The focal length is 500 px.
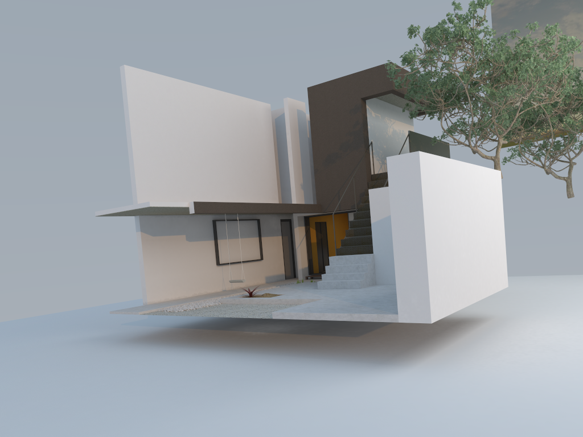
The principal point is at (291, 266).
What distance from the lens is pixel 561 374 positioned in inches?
246

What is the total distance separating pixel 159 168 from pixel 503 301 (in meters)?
9.27

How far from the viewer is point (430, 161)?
7123 mm

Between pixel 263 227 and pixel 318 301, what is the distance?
6.90 metres

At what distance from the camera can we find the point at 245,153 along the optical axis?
50.5 feet

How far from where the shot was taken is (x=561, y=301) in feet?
38.9

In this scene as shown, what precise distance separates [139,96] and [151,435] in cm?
951

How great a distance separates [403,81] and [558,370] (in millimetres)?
9979

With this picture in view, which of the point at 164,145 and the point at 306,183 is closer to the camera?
the point at 164,145

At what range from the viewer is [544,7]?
21662 millimetres

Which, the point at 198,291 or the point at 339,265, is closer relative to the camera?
the point at 339,265

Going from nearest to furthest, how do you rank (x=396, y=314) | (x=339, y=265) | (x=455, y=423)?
(x=455, y=423) → (x=396, y=314) → (x=339, y=265)

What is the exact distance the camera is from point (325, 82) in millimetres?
14649

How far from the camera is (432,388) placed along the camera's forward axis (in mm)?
6092

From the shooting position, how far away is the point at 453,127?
1353 centimetres

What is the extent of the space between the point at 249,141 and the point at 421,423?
12.1 metres

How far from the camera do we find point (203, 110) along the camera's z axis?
14076 mm

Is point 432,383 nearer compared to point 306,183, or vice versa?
point 432,383

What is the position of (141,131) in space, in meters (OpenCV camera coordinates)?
(-3.69, -3.31, 12.37)

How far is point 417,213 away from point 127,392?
476 cm

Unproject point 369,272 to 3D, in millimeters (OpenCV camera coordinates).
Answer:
(1809, 158, 11617)

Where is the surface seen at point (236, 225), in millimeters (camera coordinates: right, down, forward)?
(-1633, -1218, 14940)

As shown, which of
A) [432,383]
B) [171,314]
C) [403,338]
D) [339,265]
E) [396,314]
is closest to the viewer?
[432,383]
